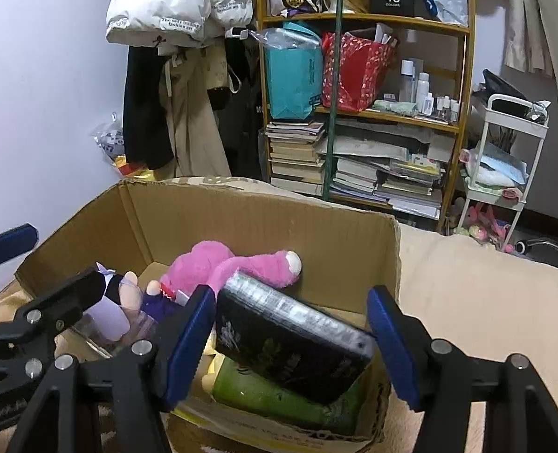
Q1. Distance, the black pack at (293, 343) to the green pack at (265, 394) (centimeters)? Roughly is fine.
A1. roughly 5 centimeters

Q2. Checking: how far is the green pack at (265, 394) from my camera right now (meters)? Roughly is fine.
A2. It's roughly 0.13 meters from the lens.

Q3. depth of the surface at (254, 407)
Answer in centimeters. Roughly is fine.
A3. I'd say 12 centimeters.

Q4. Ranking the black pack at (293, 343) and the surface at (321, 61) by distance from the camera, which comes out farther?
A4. Looks like the surface at (321, 61).

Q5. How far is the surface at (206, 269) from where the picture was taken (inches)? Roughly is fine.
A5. 9 inches.

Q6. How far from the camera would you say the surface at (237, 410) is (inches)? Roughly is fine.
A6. About 3 inches.

